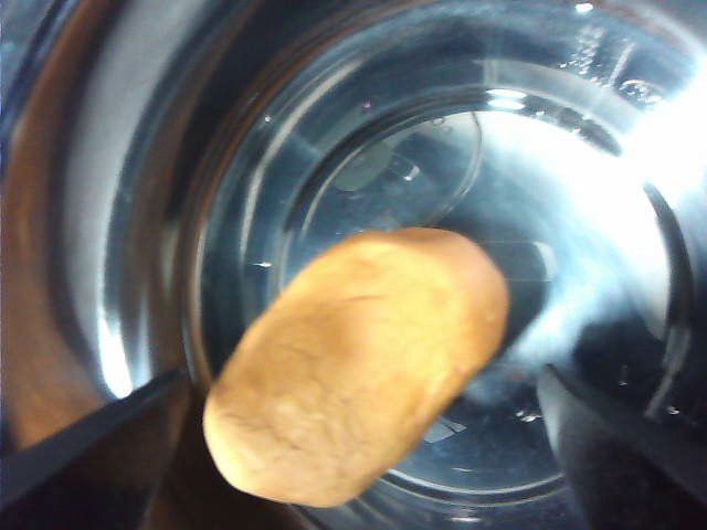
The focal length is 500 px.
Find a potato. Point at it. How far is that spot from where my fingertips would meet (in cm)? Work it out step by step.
Where the fingertips would meet: at (366, 382), depth ≈ 12.3 cm
Potato: at (354, 366), depth ≈ 10.8 cm
Ahead = object depth − fingertip depth = 10.8 − 12.3 = -1.5 cm
Right of the fingertips ≈ -0.3 cm
Down from the fingertips ≈ -0.7 cm
Total distance = √(ahead² + right² + down²) = √((-1.5)² + (-0.3)² + (-0.7)²) = 1.7 cm
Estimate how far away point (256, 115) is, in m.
0.157
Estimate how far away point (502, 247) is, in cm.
15.1
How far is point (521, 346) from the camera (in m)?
0.152
